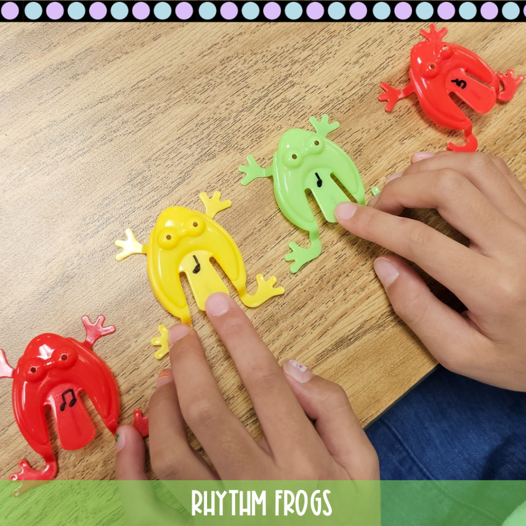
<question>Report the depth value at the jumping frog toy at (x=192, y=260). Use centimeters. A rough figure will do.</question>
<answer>24 cm</answer>
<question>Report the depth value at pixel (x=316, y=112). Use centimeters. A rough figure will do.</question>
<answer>26 cm</answer>
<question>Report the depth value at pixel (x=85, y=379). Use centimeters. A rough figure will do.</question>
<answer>23 cm</answer>
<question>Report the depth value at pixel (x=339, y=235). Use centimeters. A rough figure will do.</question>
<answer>25 cm</answer>
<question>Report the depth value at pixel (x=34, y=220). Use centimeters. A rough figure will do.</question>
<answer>24 cm</answer>
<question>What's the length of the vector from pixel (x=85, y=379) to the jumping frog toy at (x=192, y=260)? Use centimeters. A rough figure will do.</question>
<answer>5 cm</answer>
